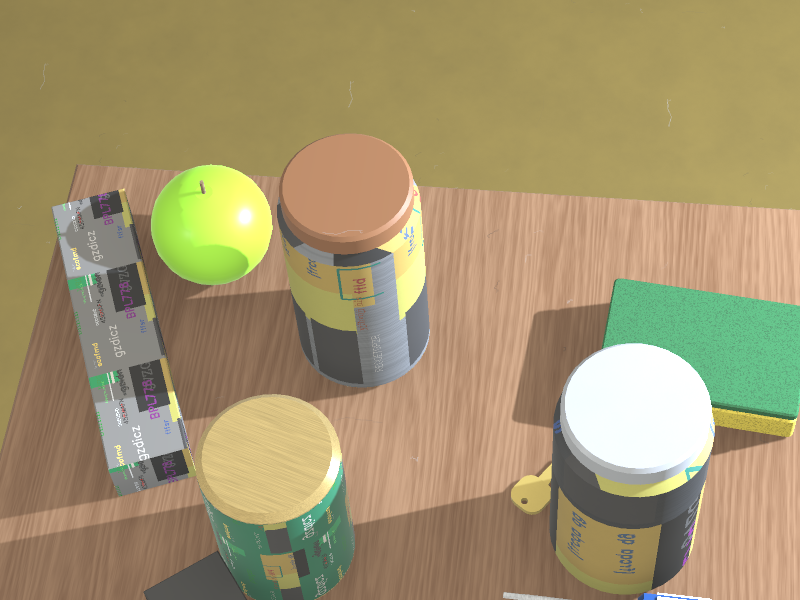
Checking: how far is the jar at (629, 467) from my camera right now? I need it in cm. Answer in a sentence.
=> I'd estimate 86.3 centimetres.
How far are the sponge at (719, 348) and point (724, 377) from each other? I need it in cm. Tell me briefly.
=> Close to 1.9 centimetres.
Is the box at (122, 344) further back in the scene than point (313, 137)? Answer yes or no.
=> No.
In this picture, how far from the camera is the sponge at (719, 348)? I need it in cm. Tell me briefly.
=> Around 103.0 centimetres.
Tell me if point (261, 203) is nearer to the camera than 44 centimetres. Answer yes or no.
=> No.
